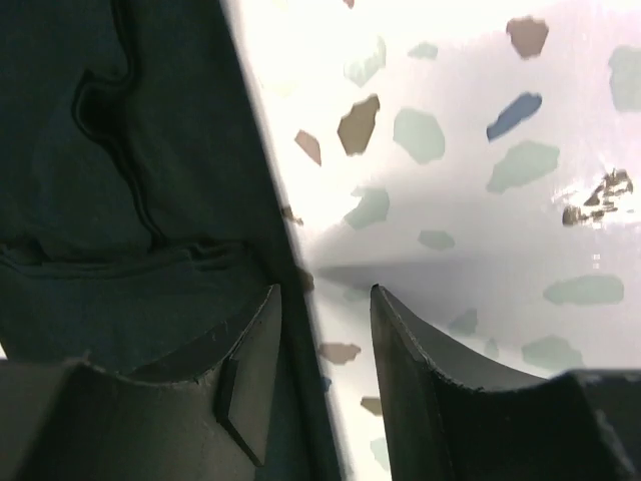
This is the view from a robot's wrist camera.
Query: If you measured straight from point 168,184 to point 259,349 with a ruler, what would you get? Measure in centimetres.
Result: 8.7
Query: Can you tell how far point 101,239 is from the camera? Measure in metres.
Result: 0.182
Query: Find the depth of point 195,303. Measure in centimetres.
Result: 18.1
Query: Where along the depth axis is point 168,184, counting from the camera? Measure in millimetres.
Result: 158
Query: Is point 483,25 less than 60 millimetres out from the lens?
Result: nope
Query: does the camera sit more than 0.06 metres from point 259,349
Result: yep
